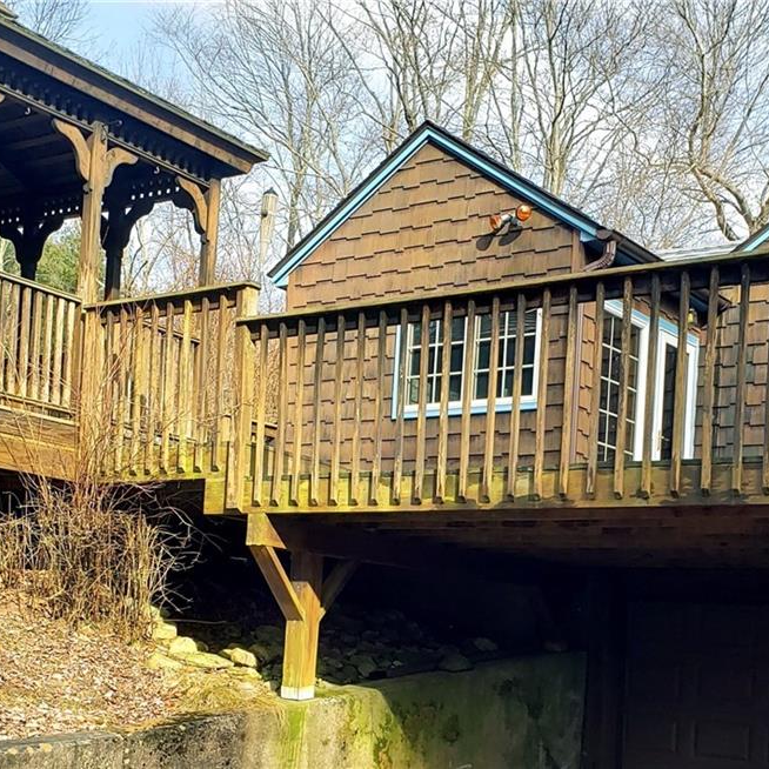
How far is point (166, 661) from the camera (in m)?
8.242
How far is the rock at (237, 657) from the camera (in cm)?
878.1
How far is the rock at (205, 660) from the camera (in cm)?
855.5
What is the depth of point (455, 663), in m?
9.633
